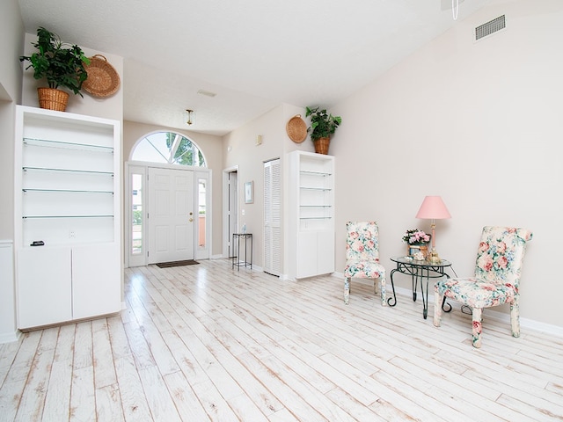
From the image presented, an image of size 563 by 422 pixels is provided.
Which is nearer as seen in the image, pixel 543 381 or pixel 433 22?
pixel 543 381

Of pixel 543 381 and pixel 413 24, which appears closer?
pixel 543 381

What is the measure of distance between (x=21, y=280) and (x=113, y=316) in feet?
2.92

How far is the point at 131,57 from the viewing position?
332 cm

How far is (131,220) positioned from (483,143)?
232 inches

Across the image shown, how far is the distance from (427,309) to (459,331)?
37 cm

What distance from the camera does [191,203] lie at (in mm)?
6387

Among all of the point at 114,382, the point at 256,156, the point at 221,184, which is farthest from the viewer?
the point at 221,184

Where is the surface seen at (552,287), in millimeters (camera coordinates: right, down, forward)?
(2492, 709, 2590)

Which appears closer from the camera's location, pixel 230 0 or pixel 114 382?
pixel 114 382

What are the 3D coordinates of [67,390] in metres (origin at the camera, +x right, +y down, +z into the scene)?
(-1.36, 1.14, 1.79)

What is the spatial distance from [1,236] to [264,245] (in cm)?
349

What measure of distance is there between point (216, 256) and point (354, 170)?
3.90 metres

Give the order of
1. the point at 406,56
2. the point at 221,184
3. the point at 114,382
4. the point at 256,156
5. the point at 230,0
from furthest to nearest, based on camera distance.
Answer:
the point at 221,184
the point at 256,156
the point at 406,56
the point at 230,0
the point at 114,382

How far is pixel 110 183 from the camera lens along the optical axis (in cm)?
315

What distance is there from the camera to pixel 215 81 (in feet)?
13.1

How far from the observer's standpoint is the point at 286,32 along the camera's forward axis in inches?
123

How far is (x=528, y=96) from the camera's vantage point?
2730mm

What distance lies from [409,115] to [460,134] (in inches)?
29.2

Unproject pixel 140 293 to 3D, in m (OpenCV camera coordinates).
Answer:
(-1.95, 1.14, 3.89)

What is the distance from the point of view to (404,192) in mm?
3791

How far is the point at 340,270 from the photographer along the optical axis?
187 inches

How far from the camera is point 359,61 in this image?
374 cm
